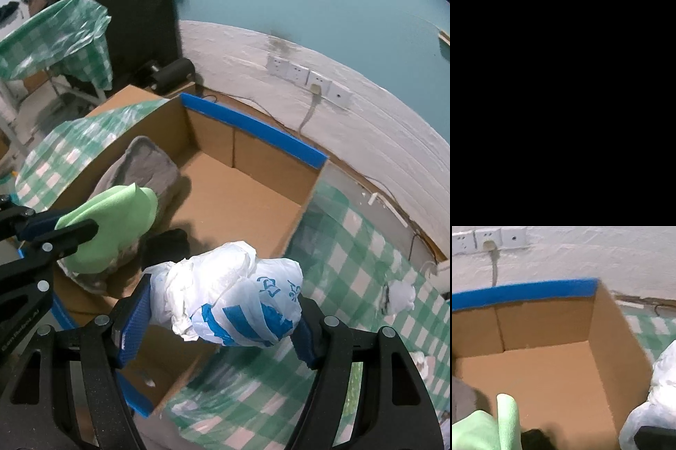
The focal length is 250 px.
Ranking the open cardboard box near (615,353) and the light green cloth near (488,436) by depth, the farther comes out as the open cardboard box.
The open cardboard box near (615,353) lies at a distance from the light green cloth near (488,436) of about 0.184 meters.
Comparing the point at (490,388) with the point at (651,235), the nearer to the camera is the point at (490,388).
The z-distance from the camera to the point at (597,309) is 0.306 meters.
